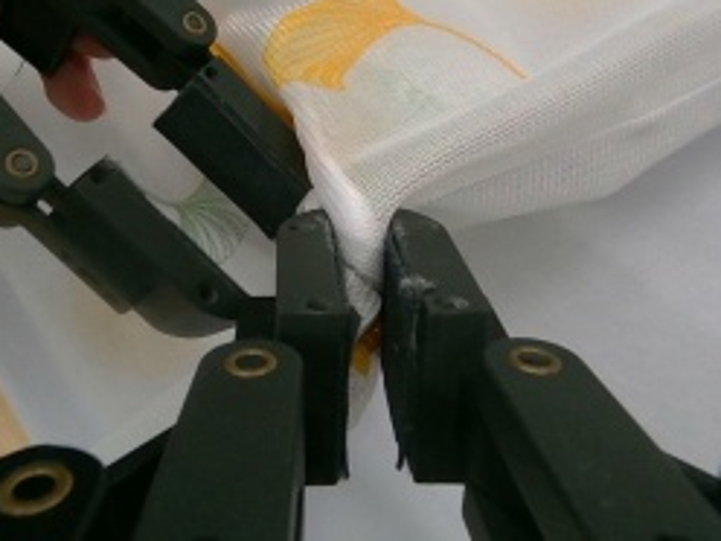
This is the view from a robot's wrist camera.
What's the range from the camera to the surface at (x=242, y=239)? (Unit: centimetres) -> Roughly 18.0cm.
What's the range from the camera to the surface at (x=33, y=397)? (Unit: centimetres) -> Roughly 17.8cm.
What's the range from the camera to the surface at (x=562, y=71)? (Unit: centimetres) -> Roughly 11.4cm.
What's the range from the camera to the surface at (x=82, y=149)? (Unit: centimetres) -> Roughly 20.5cm.
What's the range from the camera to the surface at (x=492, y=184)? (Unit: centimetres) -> Roughly 11.7cm.
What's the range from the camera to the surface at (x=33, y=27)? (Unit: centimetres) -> Roughly 14.6cm.
